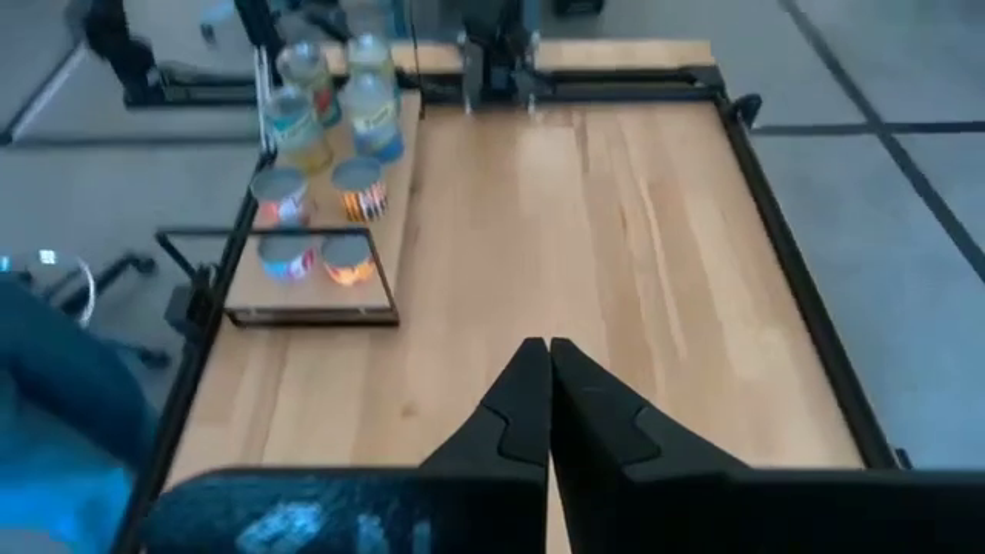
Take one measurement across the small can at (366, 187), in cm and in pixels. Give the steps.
True span ≈ 5.4 cm
Edge pixels: (340, 192), (384, 185)
Span in the image = √((384 - 340)² + (192 - 185)²) = 45 px
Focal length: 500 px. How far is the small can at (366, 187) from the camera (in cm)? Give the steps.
Distance from the camera = focal length · true span / span in the image = 500 · 5.4 / 45 = 60.0 cm
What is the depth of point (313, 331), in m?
0.608
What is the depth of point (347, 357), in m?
0.587
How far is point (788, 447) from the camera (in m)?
0.518
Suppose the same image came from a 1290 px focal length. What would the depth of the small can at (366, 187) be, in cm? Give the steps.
Distance from the camera = focal length · true span / span in the image = 1290 · 5.4 / 45 = 154.8 cm
